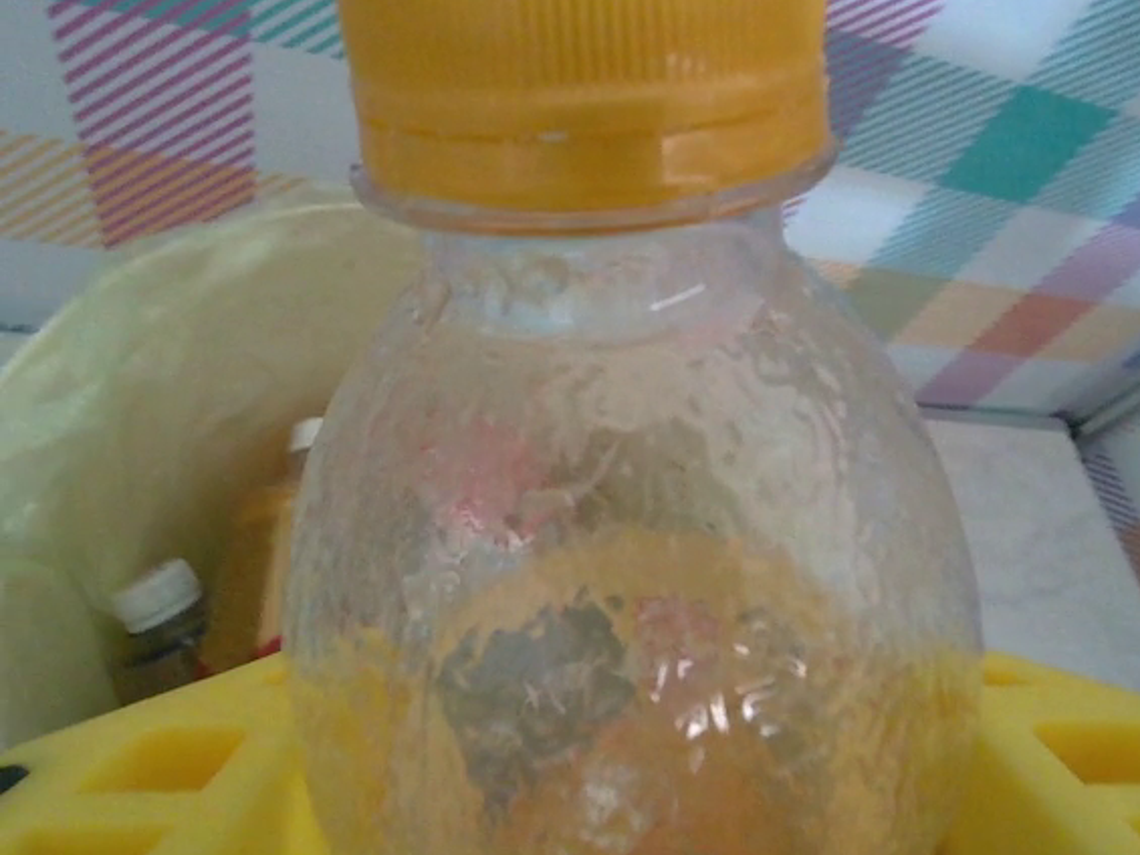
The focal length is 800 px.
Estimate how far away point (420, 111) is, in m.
0.063
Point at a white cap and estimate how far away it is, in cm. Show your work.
Pixel: (168, 589)
Opposite edges: (144, 575), (170, 618)
Size in pixels = sqrt((170 - 144)^2 + (618 - 575)^2) = 50 px
Real size ≈ 2.2 cm
Distance from the camera = focal length * real size / size in pixels = 800 * 2.2 / 50 = 35.2 cm
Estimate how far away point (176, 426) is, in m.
0.316
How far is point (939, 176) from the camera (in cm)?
55.2
